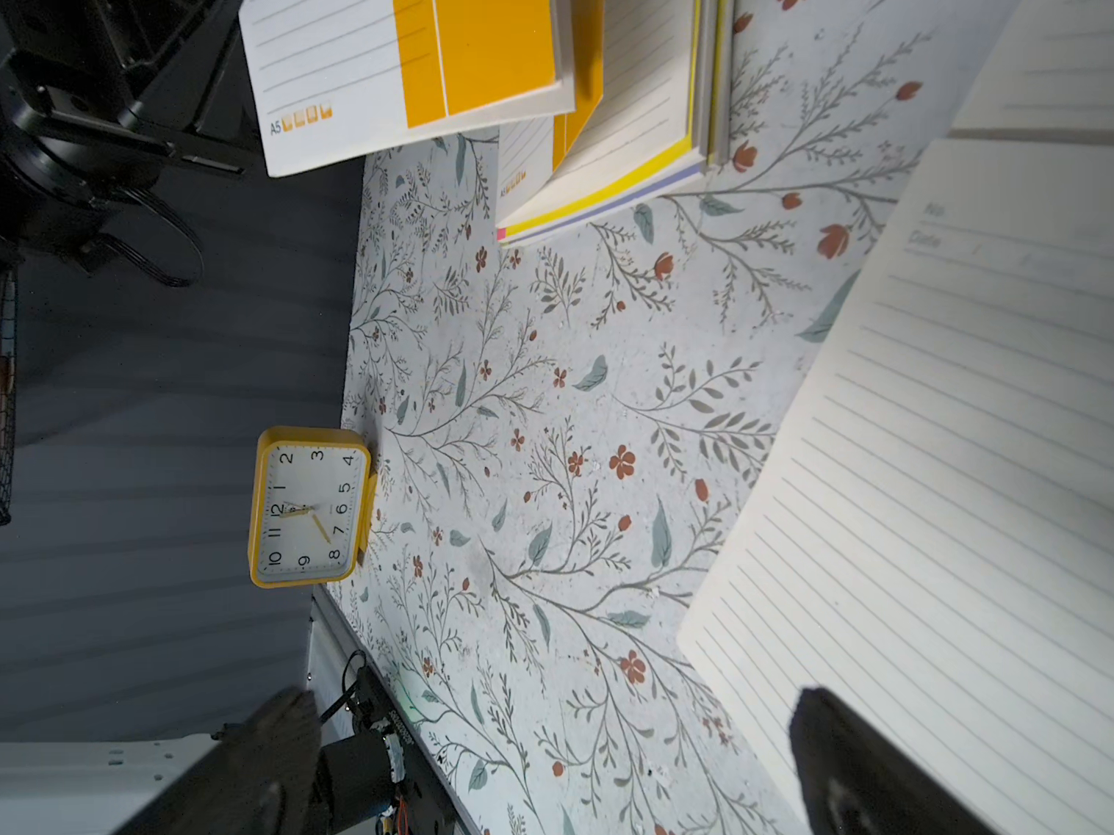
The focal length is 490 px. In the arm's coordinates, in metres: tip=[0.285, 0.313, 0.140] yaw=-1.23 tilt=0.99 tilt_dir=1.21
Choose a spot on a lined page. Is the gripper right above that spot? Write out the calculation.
Lined page: at (1004, 555)
Going straight down, the gripper lands at: (834, 610)
Error right in the image ≈ 0.049 m
Error up in the image ≈ 0.023 m
Image right, in the arm's axes = (cos(yaw), sin(yaw)) = (cos(-1.23), sin(-1.23)) = (0.334, -0.942)
Image up, in the arm's axes = (-sin(yaw), cos(yaw)) = (0.942, 0.334)
Move = error right × image right + error up × image up = 0.049 × (0.334, -0.942) + 0.023 × (0.942, 0.334) = (0.038, -0.038) m
Goal = tip + move = (0.285, 0.313) + (0.038, -0.038) = (0.323, 0.275) m
Length of the move = √(0.038² + (-0.038)²) = 0.054 m
Lined up (within 0.02 m)? 0.054 ≥ 0.02, so no
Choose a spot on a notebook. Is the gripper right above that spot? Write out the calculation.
Notebook: at (372, 75)
Going straight down, the gripper lands at: (834, 610)
Error right in the image ≈ -0.098 m
Error up in the image ≈ 0.182 m
Image right, in the arm's axes = (cos(yaw), sin(yaw)) = (cos(-1.23), sin(-1.23)) = (0.334, -0.942)
Image up, in the arm's axes = (-sin(yaw), cos(yaw)) = (0.942, 0.334)
Move = error right × image right + error up × image up = -0.098 × (0.334, -0.942) + 0.182 × (0.942, 0.334) = (0.139, 0.153) m
Goal = tip + move = (0.285, 0.313) + (0.139, 0.153) = (0.424, 0.466) m
Length of the move = √(0.139² + 0.153²) = 0.207 m
Lined up (within 0.02 m)? 0.207 ≥ 0.02, so no
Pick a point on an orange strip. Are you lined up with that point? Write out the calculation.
Orange strip: at (417, 38)
Going straight down, the gripper lands at: (834, 610)
Error right in the image ≈ -0.078 m
Error up in the image ≈ 0.187 m
Image right, in the arm's axes = (cos(yaw), sin(yaw)) = (cos(-1.23), sin(-1.23)) = (0.334, -0.942)
Image up, in the arm's axes = (-sin(yaw), cos(yaw)) = (0.942, 0.334)
Move = error right × image right + error up × image up = -0.078 × (0.334, -0.942) + 0.187 × (0.942, 0.334) = (0.150, 0.136) m
Goal = tip + move = (0.285, 0.313) + (0.150, 0.136) = (0.435, 0.449) m
Length of the move = √(0.150² + 0.136²) = 0.202 m
Lined up (within 0.02 m)? 0.202 ≥ 0.02, so no
